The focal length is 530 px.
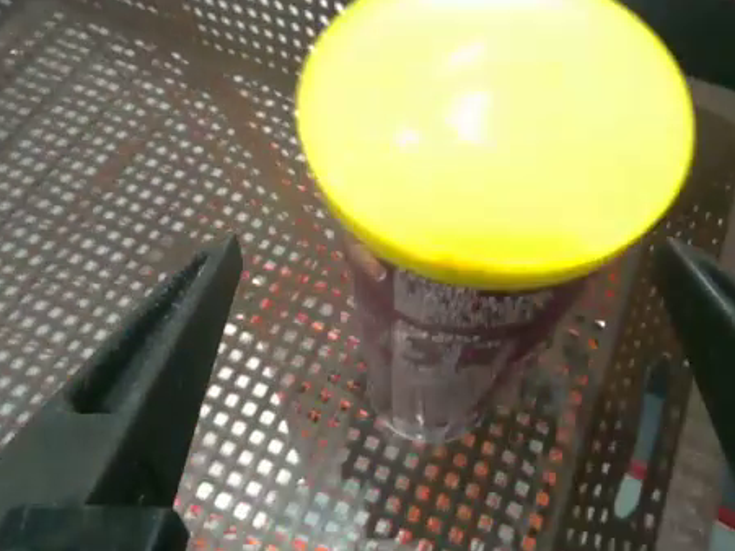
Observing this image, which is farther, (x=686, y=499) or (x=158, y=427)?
(x=686, y=499)

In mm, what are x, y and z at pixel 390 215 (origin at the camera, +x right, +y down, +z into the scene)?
(5, -13, 115)

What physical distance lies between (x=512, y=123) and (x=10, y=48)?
16.43 inches

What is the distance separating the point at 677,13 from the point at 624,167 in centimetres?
29.2

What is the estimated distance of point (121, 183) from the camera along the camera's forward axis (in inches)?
13.88

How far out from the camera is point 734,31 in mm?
316

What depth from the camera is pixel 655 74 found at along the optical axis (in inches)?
4.47

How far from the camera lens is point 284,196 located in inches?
13.52

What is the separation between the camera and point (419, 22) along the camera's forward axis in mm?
127

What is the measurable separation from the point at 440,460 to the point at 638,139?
212mm

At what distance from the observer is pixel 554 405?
0.927 ft

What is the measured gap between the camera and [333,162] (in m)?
0.122

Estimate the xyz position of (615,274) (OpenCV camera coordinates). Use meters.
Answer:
(0.146, 0.000, 0.307)

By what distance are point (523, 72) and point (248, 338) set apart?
0.234 metres

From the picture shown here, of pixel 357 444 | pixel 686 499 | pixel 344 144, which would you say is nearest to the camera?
pixel 344 144

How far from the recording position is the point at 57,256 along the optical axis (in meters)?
0.335

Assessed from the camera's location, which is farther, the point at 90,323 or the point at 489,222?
the point at 90,323

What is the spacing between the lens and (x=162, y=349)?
0.094 m

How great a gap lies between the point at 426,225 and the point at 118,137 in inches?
12.58

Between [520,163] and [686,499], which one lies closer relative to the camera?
[520,163]

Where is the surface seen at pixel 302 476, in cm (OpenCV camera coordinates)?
(-3.4, 10.6, 28.4)

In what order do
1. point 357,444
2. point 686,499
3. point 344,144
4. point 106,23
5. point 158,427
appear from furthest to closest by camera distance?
1. point 106,23
2. point 357,444
3. point 686,499
4. point 344,144
5. point 158,427

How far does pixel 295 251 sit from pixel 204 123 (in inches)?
4.54
